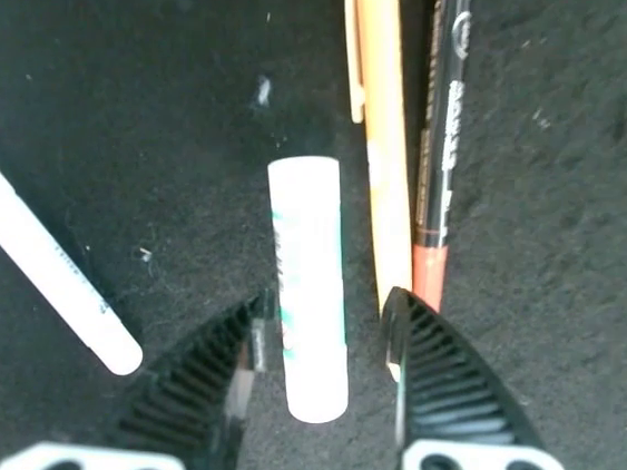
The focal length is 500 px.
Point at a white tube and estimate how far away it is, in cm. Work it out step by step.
Location: (306, 291)
Edges: (278, 291), (342, 288)
Apparent size = sqrt((342 - 278)^2 + (291 - 288)^2) = 64 px
Real size ≈ 1.9 cm
Depth = focal length * real size / apparent size = 500 * 1.9 / 64 = 14.8 cm
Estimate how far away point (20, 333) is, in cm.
17.4
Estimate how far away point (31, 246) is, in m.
0.161
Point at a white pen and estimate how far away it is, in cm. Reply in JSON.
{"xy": [35, 257], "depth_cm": 16.2}
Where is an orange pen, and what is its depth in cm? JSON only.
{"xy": [381, 135], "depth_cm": 15.4}
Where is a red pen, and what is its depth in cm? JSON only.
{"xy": [446, 135], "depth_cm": 15.7}
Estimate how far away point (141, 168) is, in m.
0.162
